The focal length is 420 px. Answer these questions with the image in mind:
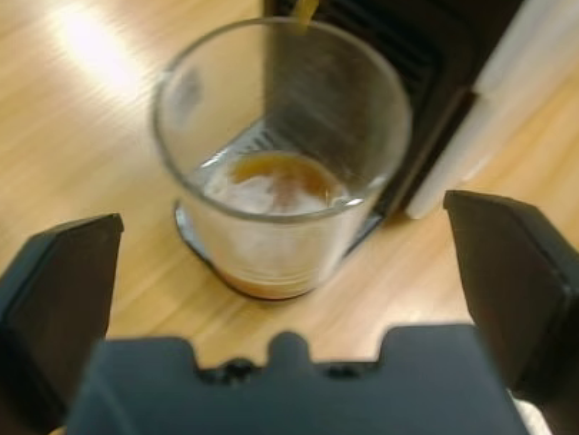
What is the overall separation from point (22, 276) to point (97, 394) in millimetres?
41

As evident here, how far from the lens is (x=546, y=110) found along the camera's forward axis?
0.270 m

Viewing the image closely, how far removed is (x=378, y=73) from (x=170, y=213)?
136 mm

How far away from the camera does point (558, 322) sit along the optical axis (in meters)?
0.075

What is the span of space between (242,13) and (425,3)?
207 millimetres

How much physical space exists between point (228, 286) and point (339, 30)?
4.92 inches

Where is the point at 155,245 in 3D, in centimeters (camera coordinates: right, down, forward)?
(-6.9, 1.4, 21.6)

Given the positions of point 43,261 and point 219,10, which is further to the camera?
point 219,10

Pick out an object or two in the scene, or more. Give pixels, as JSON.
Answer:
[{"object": "glass", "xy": [282, 153]}]

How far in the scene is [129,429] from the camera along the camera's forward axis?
0.046m

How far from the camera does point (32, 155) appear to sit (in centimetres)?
23.6

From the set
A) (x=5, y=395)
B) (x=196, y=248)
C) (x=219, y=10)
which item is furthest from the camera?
(x=219, y=10)

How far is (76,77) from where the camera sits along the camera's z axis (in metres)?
0.263

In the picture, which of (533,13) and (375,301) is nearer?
(533,13)

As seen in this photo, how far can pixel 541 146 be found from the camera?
0.258 m

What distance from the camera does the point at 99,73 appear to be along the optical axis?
26.5 cm

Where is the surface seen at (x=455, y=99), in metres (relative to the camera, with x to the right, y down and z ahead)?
(0.051, -0.036, 0.134)

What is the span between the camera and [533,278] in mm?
82
